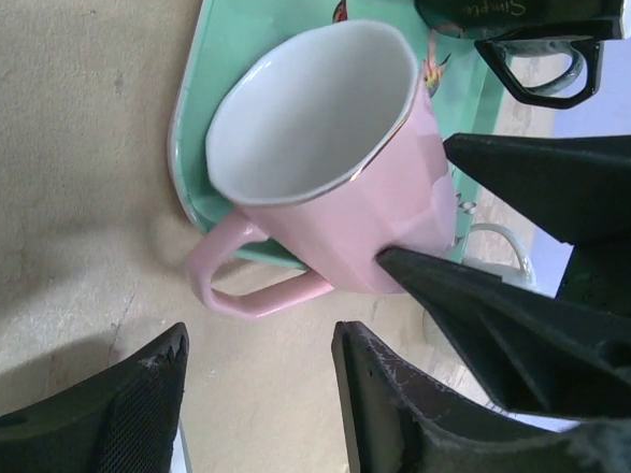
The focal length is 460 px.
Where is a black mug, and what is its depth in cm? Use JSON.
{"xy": [527, 24], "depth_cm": 25.3}
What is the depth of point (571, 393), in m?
0.15
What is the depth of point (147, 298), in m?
0.19
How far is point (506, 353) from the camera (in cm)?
16.3
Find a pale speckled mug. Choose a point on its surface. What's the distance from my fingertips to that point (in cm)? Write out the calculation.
Where the fingertips would meet: pixel (270, 332), depth ≈ 14.8 cm
Pale speckled mug: pixel (289, 128), depth ≈ 17.6 cm
Forward = object depth − fingertip depth = 17.6 − 14.8 = 2.8 cm
Right of the fingertips ≈ 0.6 cm
Down from the fingertips ≈ -7.3 cm
Distance = √(forward² + right² + down²) = √(2.8² + 0.6² + (-7.3)²) = 7.8 cm
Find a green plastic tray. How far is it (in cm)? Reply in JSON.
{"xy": [248, 20], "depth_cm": 19.3}
